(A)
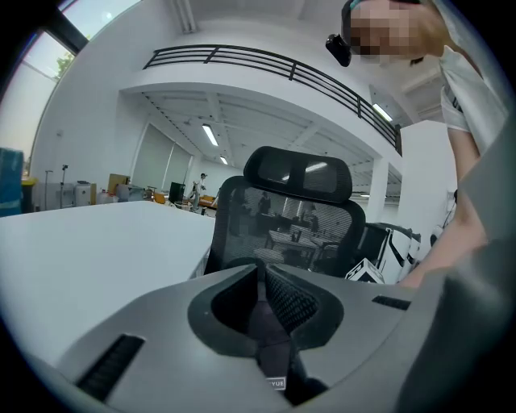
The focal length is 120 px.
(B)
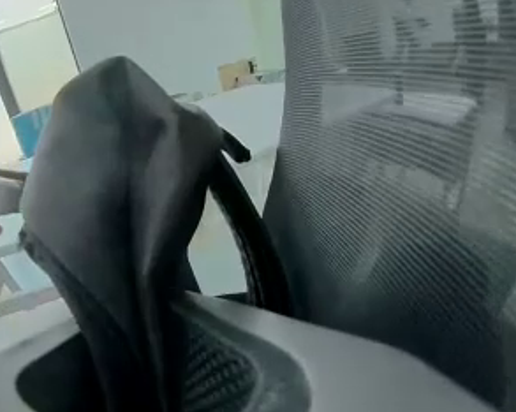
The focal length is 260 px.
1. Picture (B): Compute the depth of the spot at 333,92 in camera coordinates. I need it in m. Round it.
0.3
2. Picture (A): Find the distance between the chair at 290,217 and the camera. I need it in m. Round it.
0.4
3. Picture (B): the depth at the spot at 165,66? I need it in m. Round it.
2.8
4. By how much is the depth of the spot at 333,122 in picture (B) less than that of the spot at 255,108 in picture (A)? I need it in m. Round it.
1.7
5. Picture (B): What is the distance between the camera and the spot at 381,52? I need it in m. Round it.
0.2
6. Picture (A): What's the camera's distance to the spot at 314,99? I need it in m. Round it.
1.4
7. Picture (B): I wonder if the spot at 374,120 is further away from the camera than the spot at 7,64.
no
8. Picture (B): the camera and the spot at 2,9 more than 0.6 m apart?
yes
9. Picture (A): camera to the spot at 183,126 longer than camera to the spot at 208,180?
no
